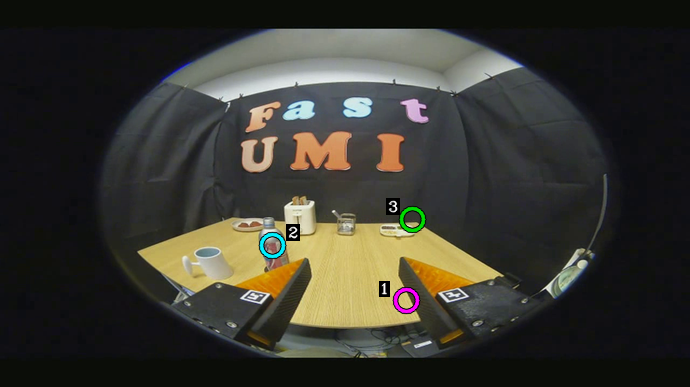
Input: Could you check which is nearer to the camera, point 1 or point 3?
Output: Point 1.
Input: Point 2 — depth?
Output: ~34.5 centimetres.
